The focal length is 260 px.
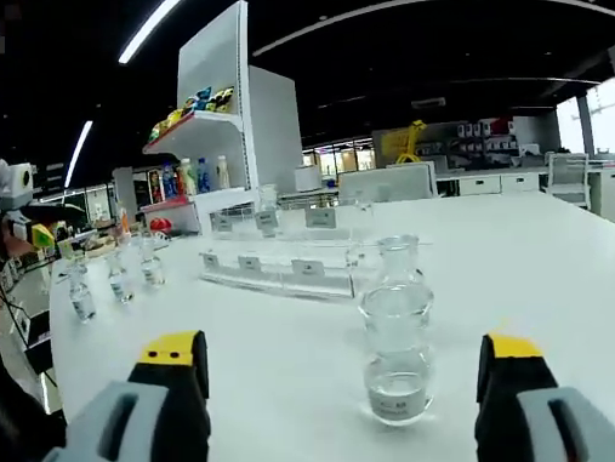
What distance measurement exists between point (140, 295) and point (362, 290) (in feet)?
1.415

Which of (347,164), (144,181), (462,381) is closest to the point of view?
(462,381)

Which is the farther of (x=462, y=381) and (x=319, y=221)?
(x=319, y=221)

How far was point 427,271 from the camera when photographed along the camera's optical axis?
34.7cm

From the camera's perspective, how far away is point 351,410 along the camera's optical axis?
15.0cm

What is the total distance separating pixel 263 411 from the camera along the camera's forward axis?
0.160 meters

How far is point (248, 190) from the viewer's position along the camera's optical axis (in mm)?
1275

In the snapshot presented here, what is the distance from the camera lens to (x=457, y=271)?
1.059ft

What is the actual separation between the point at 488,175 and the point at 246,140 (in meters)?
2.055

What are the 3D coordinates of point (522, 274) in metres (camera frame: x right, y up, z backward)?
(0.283, -0.066, -0.250)

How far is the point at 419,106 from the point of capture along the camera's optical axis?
173.33 inches

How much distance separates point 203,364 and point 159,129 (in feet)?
5.439

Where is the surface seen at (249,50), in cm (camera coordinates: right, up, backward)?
(-88.5, 240.1, -277.7)

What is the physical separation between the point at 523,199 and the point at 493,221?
33.9 centimetres

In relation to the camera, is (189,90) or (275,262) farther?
(189,90)

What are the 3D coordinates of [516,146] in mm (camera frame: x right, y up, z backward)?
(3878, 1571, -3429)

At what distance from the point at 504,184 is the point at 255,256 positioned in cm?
232.8

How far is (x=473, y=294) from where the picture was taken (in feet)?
0.830

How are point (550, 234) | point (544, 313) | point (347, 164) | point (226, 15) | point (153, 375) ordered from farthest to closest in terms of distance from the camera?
point (347, 164) → point (226, 15) → point (550, 234) → point (544, 313) → point (153, 375)

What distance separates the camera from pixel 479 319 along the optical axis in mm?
205

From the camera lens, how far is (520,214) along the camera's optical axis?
50.6 centimetres

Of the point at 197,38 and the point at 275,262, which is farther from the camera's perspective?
the point at 197,38

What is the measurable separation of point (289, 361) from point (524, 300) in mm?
260
